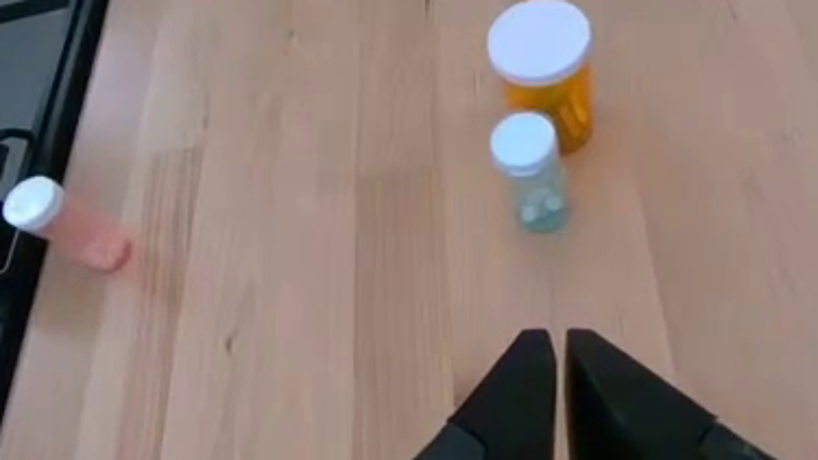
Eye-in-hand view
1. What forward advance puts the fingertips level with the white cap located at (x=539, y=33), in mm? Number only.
221
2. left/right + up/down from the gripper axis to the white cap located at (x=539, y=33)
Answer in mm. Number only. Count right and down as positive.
11, -31
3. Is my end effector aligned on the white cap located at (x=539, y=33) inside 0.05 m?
Yes
